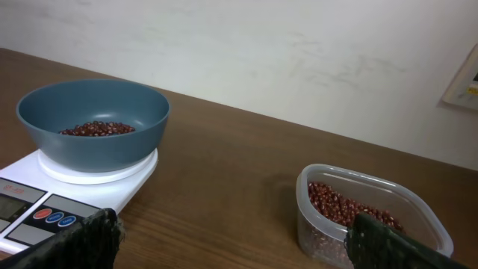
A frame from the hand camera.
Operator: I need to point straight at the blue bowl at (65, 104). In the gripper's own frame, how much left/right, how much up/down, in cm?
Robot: It's 24.6 centimeters to the left and 3.3 centimeters down in the gripper's frame.
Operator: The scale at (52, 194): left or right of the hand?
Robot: Left, judging by the image.
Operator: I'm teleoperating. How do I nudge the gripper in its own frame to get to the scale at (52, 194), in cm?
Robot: Using the gripper's own axes, the move from the fingertips to the scale at (52, 194) is 21.1 centimeters to the left, 10.5 centimeters down and 14.7 centimeters forward.
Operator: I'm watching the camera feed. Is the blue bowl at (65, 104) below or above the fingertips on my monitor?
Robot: In the photo, the blue bowl at (65, 104) is above the fingertips.
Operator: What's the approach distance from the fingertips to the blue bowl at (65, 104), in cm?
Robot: It's 25.4 centimeters.
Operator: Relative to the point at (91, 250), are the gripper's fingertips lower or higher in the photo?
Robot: The gripper's fingertips are higher in the photo.
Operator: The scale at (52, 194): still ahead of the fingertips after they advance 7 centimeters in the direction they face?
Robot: Yes.
